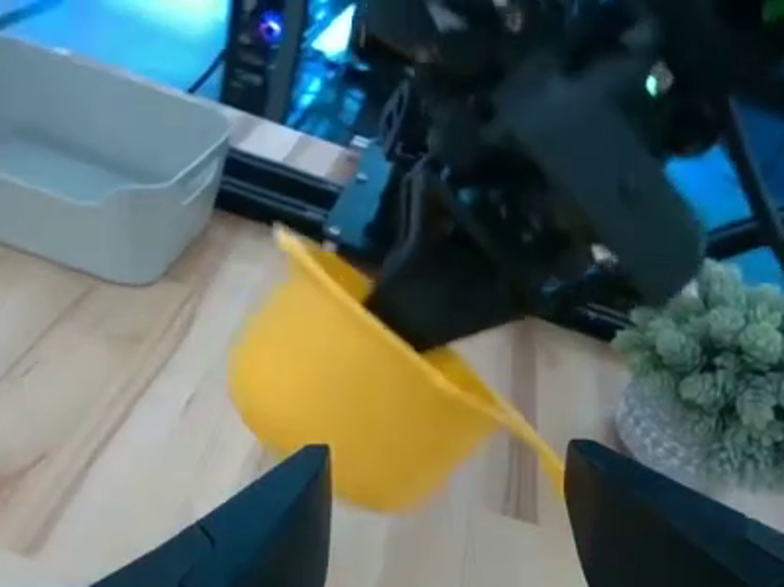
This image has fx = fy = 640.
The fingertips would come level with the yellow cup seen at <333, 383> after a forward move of 3 inches.
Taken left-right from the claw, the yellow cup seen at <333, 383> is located 1 inch left.
